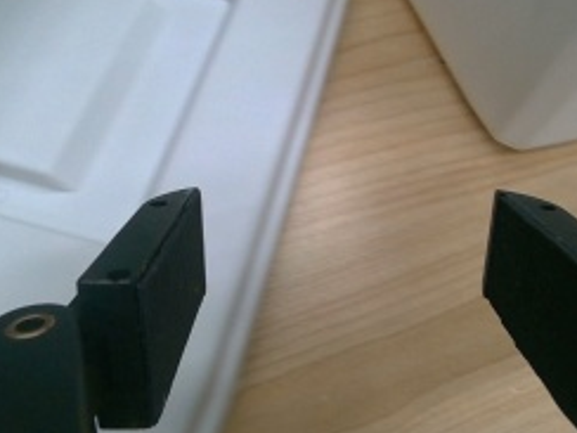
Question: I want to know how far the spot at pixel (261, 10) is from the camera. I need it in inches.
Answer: 7.3 inches

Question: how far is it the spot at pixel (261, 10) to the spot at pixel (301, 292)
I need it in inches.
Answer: 4.0 inches

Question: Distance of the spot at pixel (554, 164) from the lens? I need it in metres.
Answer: 0.202 metres

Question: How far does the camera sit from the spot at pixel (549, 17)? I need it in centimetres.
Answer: 14.6 centimetres

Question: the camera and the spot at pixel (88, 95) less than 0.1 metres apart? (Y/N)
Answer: N

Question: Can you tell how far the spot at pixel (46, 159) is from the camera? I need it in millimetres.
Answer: 156 millimetres

